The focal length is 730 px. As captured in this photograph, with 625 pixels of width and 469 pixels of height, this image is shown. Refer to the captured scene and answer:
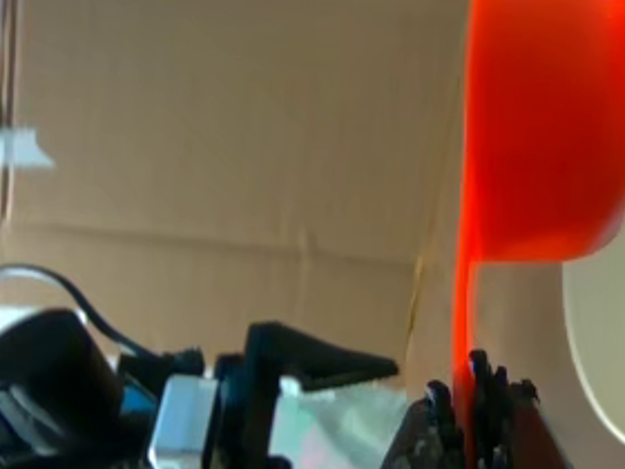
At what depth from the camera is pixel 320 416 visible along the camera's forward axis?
4.044ft

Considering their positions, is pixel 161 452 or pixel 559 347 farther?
pixel 559 347

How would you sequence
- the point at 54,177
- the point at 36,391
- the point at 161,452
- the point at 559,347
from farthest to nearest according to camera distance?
the point at 54,177
the point at 559,347
the point at 36,391
the point at 161,452

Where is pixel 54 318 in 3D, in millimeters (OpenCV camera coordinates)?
(-142, 46, 448)

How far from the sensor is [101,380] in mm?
439

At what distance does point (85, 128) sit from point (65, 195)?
0.101 m

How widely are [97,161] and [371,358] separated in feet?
2.374

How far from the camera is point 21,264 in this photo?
1114 millimetres

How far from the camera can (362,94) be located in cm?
102.7

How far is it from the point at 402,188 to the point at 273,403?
0.673 m

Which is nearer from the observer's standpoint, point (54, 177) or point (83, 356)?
point (83, 356)

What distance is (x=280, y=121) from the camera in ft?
3.411

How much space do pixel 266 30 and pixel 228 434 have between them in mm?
690

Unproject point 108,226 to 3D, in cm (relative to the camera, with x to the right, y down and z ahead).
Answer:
(-27.9, -1.3, 109.6)

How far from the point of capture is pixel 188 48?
3.291ft

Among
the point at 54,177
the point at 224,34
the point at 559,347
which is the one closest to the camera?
the point at 559,347

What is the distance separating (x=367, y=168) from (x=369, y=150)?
2.7 centimetres

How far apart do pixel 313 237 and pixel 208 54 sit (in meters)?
0.301

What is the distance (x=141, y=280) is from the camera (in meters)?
1.127

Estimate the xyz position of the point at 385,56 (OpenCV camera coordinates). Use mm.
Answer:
(104, -250, 1008)

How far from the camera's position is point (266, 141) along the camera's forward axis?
3.448ft

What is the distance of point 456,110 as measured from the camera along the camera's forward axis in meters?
1.035

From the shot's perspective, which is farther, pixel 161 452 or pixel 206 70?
pixel 206 70
